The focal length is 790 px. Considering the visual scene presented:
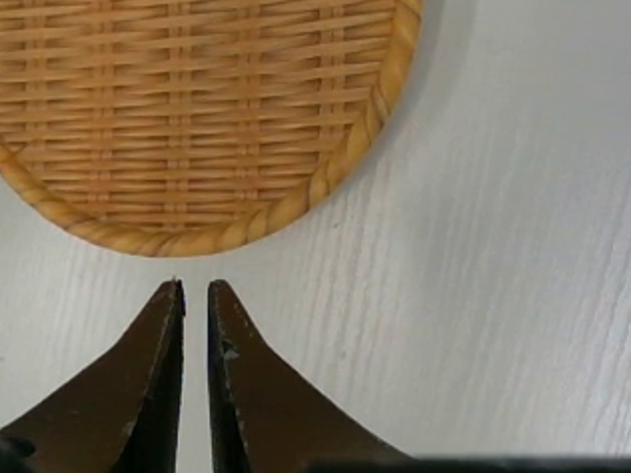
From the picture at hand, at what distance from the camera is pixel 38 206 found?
0.28 metres

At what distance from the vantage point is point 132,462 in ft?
0.23

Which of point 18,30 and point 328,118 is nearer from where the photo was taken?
point 328,118

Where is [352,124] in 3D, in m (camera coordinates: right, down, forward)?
(0.011, -0.036, 0.253)

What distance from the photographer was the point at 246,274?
0.29 meters

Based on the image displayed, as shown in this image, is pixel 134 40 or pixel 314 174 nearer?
pixel 314 174

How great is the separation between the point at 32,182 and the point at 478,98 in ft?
0.52

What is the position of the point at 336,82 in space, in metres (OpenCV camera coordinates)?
(0.006, -0.050, 0.255)

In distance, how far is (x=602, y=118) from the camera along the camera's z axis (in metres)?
0.25

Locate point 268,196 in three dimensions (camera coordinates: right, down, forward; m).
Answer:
(-0.016, -0.014, 0.263)

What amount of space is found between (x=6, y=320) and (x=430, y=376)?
170 mm

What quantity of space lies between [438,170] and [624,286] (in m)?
0.07

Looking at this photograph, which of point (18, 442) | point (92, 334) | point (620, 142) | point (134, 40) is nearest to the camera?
point (18, 442)

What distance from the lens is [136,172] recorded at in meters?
0.28

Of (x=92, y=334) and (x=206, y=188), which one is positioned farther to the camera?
(x=92, y=334)

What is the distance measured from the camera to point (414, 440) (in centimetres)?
28.0

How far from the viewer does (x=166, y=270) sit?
293 millimetres

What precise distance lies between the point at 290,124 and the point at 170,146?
45 millimetres

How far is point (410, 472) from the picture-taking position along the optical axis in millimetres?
35

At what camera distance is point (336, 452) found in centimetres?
7.7

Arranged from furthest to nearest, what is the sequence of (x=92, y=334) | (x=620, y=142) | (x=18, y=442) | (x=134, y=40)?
(x=92, y=334) > (x=134, y=40) > (x=620, y=142) > (x=18, y=442)

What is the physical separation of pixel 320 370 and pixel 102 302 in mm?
89

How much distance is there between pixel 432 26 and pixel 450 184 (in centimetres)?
5.2
